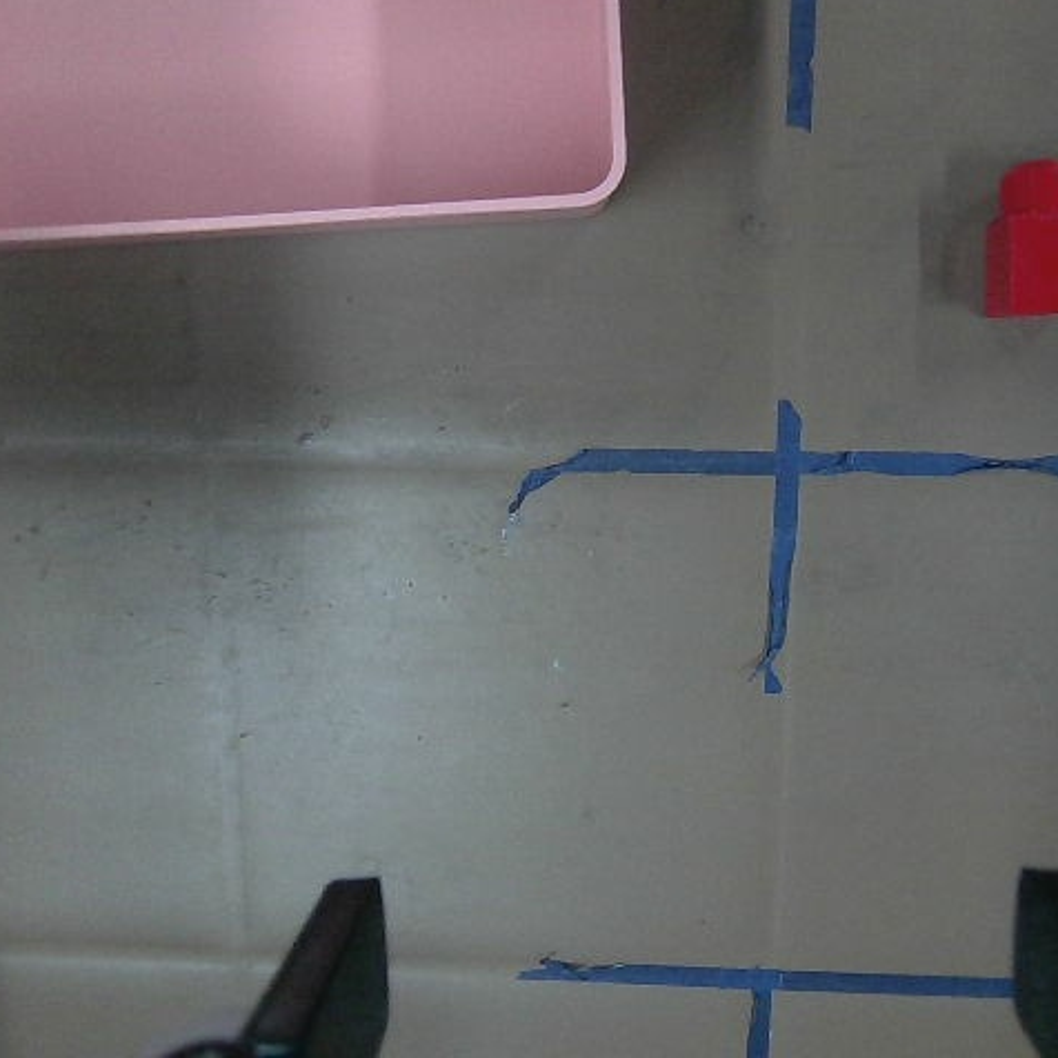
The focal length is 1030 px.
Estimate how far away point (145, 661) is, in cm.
45.8
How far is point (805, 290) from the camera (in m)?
0.417
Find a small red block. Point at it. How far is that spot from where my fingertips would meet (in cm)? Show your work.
Where the fingertips would meet: pixel (694, 899), depth ≈ 16.0 cm
Small red block: pixel (1041, 236), depth ≈ 38.0 cm
Forward = object depth - fingertip depth = 38.0 - 16.0 = 22.0 cm
Right of the fingertips ≈ 14.5 cm
Down from the fingertips ≈ -16.5 cm
Straight-line distance = √(forward² + right² + down²) = √(22.0² + 14.5² + (-16.5)²) = 31.1 cm
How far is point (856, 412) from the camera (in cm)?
42.5
